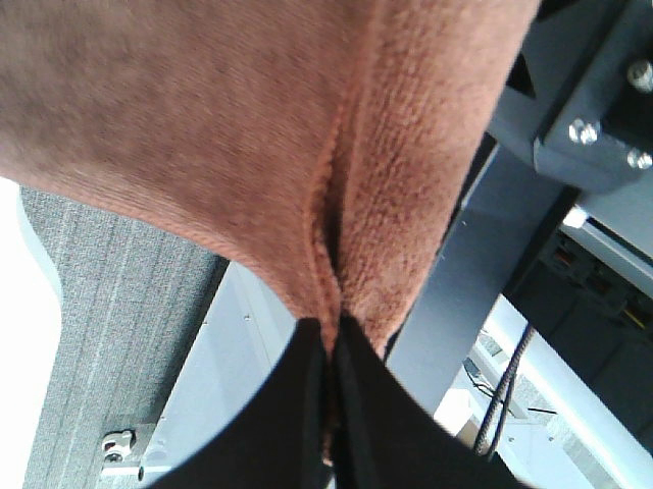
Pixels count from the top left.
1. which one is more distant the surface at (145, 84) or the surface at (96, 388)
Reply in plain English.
My answer is the surface at (96, 388).
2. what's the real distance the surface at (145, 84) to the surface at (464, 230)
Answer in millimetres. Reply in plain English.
Approximately 201 millimeters.
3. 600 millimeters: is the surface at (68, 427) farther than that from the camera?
yes
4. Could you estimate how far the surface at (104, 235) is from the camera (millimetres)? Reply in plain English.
Estimated at 942 millimeters.
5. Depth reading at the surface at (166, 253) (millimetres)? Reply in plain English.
Looks like 1004 millimeters.
